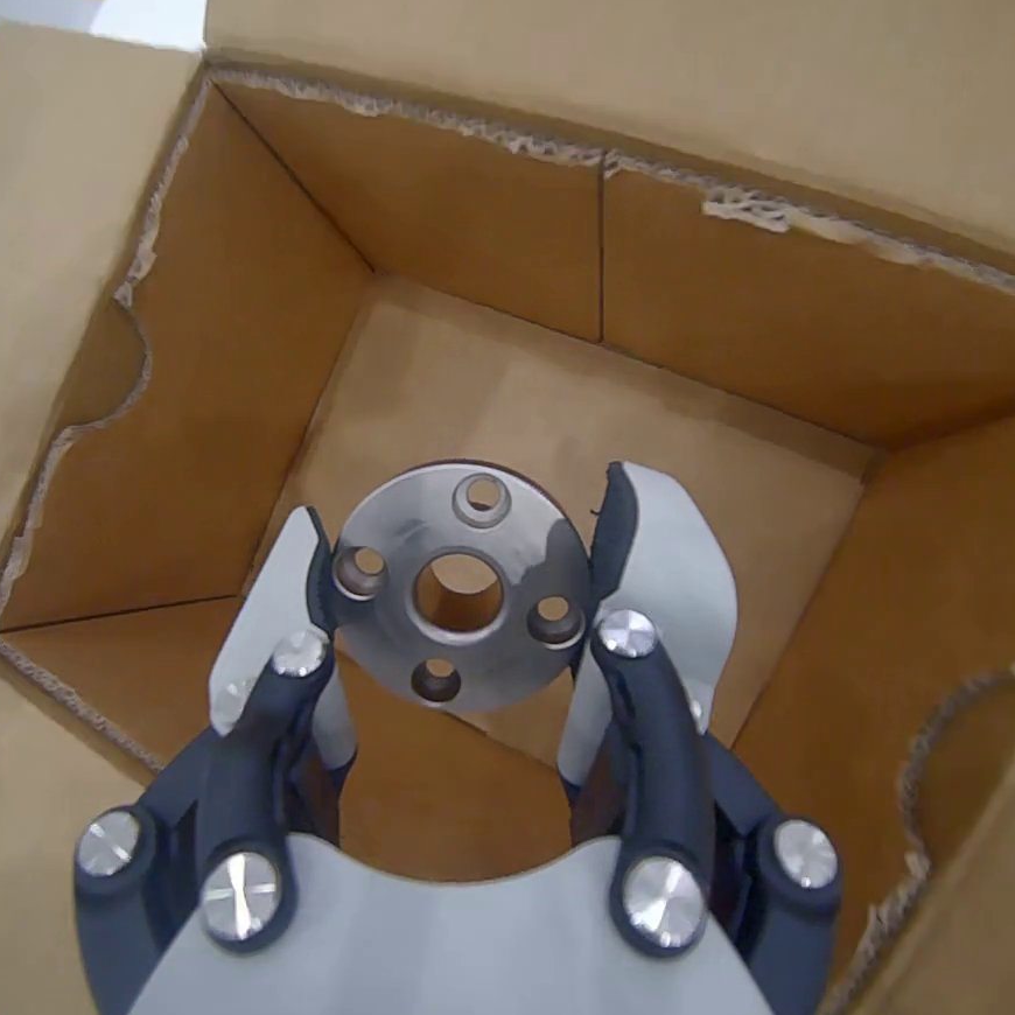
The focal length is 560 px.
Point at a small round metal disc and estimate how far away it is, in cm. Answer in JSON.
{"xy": [433, 512], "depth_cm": 11.4}
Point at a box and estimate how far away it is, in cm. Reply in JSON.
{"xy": [859, 230], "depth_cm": 13.1}
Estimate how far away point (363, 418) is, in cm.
33.3
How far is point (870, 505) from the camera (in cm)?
24.7
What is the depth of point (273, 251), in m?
0.26
